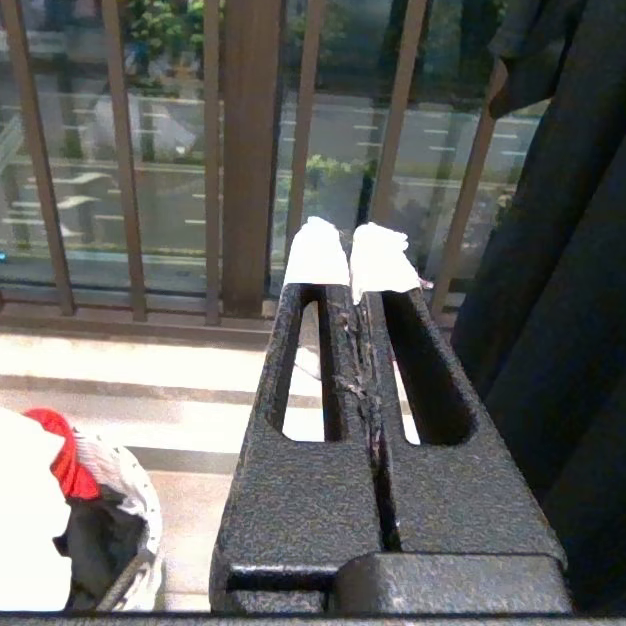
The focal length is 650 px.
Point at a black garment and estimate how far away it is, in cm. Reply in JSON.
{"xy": [99, 542], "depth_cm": 79.1}
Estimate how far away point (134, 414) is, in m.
1.146
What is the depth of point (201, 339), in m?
1.149
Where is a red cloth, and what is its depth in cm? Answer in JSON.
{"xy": [76, 479], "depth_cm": 87.0}
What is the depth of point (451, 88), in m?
0.879
